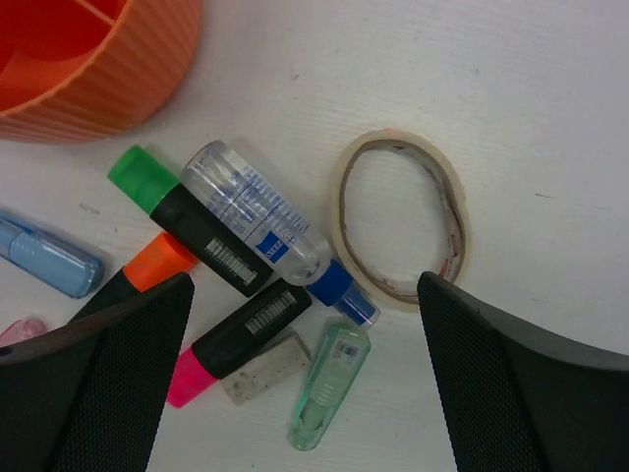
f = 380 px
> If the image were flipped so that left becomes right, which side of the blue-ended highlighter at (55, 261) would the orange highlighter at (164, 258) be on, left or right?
left
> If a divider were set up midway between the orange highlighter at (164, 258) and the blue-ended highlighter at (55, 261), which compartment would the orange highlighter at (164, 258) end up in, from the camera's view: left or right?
right
